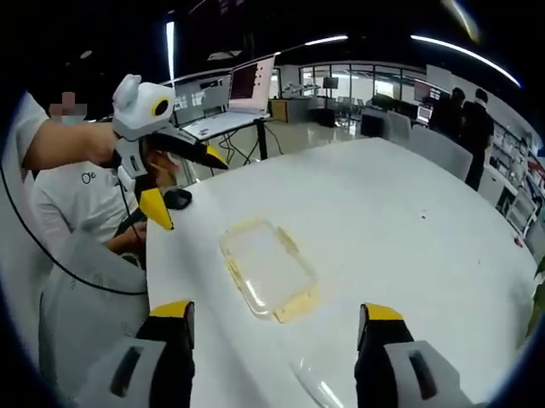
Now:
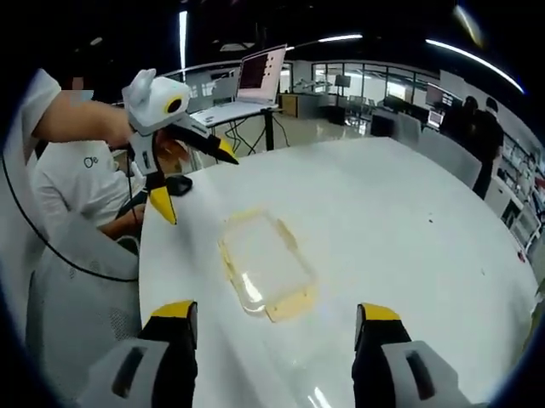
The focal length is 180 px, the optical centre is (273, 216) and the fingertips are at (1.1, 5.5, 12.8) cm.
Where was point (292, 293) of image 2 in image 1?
[297, 295]
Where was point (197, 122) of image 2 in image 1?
[185, 132]
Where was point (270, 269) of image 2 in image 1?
[274, 275]
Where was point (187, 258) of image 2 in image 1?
[193, 270]
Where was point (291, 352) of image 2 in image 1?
[297, 351]
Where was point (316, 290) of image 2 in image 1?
[318, 291]
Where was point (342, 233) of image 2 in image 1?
[339, 235]
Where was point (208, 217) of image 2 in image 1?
[210, 228]
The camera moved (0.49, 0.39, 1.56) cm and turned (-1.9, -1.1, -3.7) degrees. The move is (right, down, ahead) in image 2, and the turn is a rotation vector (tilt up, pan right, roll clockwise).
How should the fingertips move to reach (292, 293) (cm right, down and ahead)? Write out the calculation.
Same point in image 1: (297, 295)
Lens distortion: small
Corrected for the turn = (297, 295) rotated by (1.9, 1.1, 3.7) degrees = (295, 290)
Shift in x = 295 − 292 = 3 px, too small to triangulate
Estimated depth ≈ 21.8 cm
Right of the camera ≈ 2.5 cm
Down from the camera ≈ 10.1 cm
From the fingertips = (right, down, depth) − fingertips = (2.5, 10.1, 21.8) − (1.1, 5.5, 12.8) = (1.4, 4.6, 9.0) cm
If I closed now, would that point be between the fingertips? no
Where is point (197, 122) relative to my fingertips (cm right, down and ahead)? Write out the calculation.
Same point in image 1: (185, 132)
Lens distortion: too large to triangulate
Estimated depth ≈ 23.6 cm
Right of the camera ≈ -11.8 cm
Down from the camera ≈ -14.7 cm
From the fingertips = (right, down, depth) − fingertips = (-11.8, -14.7, 23.6) − (1.1, 5.5, 12.8) = (-12.9, -20.2, 10.8) cm
If I closed now, would that point be between the fingertips? no
